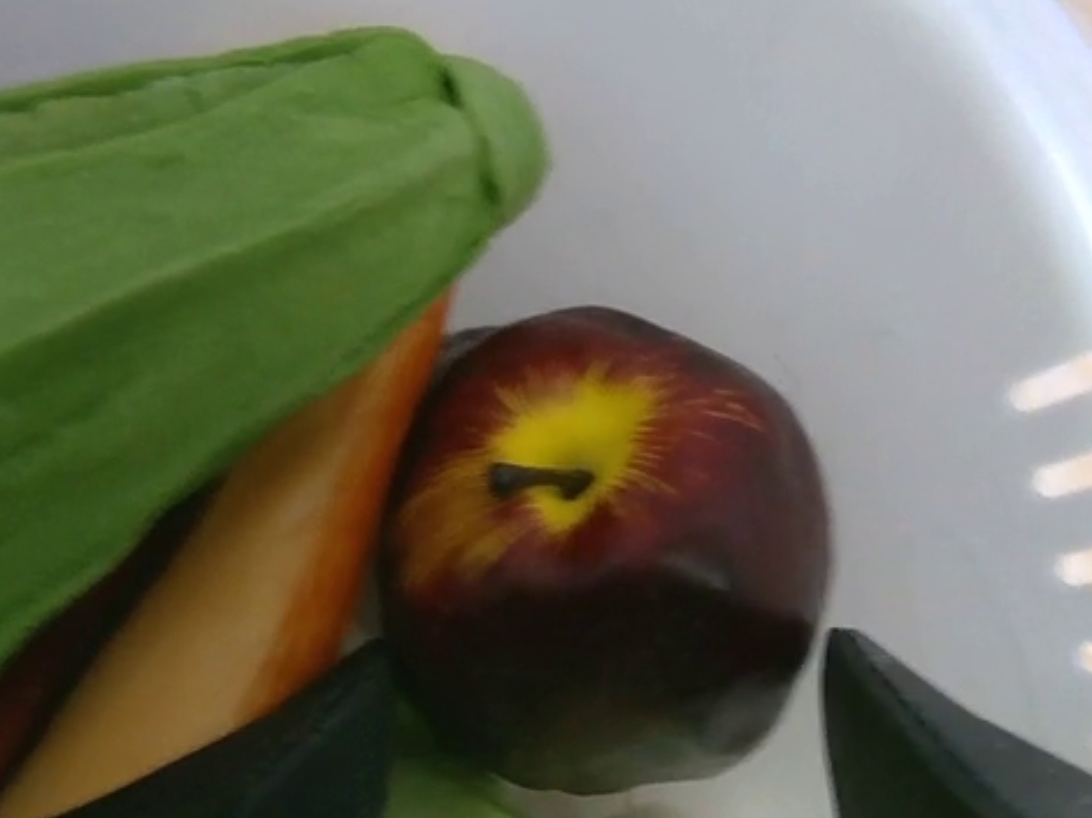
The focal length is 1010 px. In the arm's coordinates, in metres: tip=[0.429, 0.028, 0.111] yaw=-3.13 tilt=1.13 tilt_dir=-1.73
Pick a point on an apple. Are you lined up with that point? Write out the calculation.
Apple: at (600, 561)
Where the gripper would land if lowered vertically: (616, 655)
Offset right in the picture ≈ -0.011 m
Offset up in the picture ≈ 0.009 m
Picture right, in the arm's axes = (cos(yaw), sin(yaw)) = (cos(-3.13), sin(-3.13)) = (-1.000, -0.012)
Picture up, in the arm's axes = (-sin(yaw), cos(yaw)) = (0.012, -1.000)
Move = offset right × picture right + offset up × picture up = -0.011 × (-1.000, -0.012) + 0.009 × (0.012, -1.000) = (0.011, -0.009) m
Target = tip + move = (0.429, 0.028) + (0.011, -0.009) = (0.440, 0.019) m
Length of the move = √(0.011² + (-0.009)²) = 0.014 m
Lined up (within 0.02 m)? 0.014 < 0.02, so yes
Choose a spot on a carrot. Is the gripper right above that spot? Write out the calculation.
Carrot: at (242, 598)
Where the gripper would land if lowered vertically: (616, 655)
Offset right in the picture ≈ -0.053 m
Offset up in the picture ≈ 0.004 m
Picture right, in the arm's axes = (cos(yaw), sin(yaw)) = (cos(-3.13), sin(-3.13)) = (-1.000, -0.012)
Picture up, in the arm's axes = (-sin(yaw), cos(yaw)) = (0.012, -1.000)
Move = offset right × picture right + offset up × picture up = -0.053 × (-1.000, -0.012) + 0.004 × (0.012, -1.000) = (0.053, -0.003) m
Target = tip + move = (0.429, 0.028) + (0.053, -0.003) = (0.482, 0.025) m
Length of the move = √(0.053² + (-0.003)²) = 0.053 m
Lined up (within 0.02 m)? 0.053 ≥ 0.02, so no
